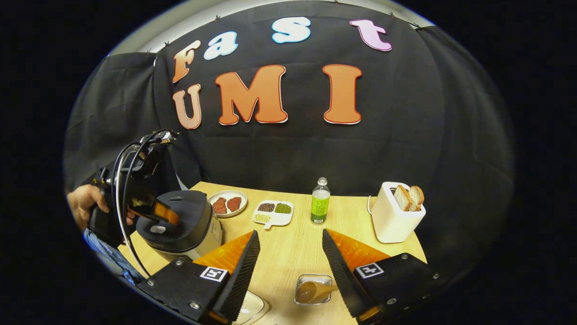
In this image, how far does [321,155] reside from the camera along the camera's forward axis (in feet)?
2.227

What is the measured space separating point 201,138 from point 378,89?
95.6 centimetres

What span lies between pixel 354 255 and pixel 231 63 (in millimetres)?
855

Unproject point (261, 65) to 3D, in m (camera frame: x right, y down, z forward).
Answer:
(-0.121, -0.497, 0.551)

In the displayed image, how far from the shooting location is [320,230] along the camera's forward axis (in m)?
0.481

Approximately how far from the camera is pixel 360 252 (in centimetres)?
8.8

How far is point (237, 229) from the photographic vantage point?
0.502 m

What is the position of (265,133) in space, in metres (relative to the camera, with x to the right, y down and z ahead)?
(-0.106, -0.153, 0.693)

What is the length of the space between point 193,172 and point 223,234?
2.124ft

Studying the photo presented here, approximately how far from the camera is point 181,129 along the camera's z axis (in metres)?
0.787

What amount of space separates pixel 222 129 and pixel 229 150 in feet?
0.431

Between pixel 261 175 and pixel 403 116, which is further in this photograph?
pixel 261 175

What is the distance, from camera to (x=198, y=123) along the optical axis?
73.7 centimetres

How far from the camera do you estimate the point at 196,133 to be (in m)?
0.773

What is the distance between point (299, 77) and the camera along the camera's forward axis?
21.78 inches

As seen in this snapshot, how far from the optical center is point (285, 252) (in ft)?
1.292

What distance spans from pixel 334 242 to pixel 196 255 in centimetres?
35.1

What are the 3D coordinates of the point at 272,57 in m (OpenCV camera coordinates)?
(-0.070, -0.535, 0.528)

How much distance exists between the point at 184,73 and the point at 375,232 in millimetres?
1315

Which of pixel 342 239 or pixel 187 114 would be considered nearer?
pixel 342 239

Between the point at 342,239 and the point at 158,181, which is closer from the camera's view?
the point at 342,239

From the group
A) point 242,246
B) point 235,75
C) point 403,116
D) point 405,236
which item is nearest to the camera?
point 242,246

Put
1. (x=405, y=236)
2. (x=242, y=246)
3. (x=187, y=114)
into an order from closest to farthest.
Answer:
(x=242, y=246) → (x=405, y=236) → (x=187, y=114)
